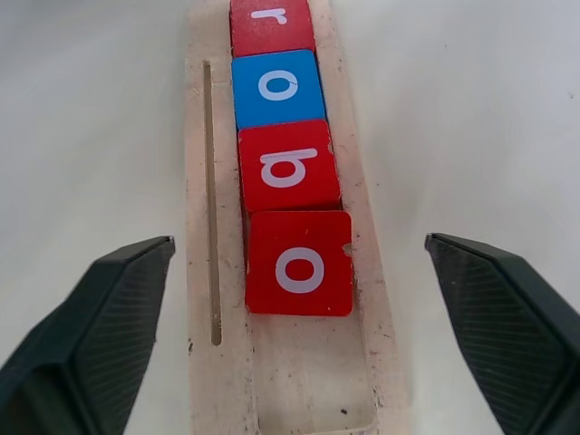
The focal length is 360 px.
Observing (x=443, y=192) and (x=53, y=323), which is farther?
(x=443, y=192)

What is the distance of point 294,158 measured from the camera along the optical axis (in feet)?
0.373

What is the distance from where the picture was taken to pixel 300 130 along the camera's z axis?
11.8 centimetres

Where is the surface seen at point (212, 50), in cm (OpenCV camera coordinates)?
(-3.0, -6.8, 14.5)

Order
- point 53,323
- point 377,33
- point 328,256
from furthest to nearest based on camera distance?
point 377,33, point 328,256, point 53,323

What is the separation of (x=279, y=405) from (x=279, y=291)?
0.118ft

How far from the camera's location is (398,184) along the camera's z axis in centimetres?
13.7

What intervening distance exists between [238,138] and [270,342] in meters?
0.067

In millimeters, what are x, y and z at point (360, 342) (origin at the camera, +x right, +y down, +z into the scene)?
(23, 39, 111)

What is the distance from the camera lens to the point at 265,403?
10.8 cm

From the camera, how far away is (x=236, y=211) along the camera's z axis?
0.411 ft

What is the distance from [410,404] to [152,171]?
12.6 cm

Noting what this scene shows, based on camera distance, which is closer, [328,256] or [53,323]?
[53,323]

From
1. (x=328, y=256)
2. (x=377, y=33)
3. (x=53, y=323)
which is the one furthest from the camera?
(x=377, y=33)

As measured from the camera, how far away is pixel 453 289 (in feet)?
0.291

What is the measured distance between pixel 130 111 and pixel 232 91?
56mm

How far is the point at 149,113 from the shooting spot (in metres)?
0.159

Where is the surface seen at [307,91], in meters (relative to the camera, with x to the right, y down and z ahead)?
(0.008, -0.044, 0.125)

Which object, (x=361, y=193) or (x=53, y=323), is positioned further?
(x=361, y=193)

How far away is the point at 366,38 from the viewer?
0.525 feet

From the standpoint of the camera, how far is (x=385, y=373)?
10.6 centimetres

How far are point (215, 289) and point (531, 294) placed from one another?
0.277 feet

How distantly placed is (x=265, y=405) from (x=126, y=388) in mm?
50
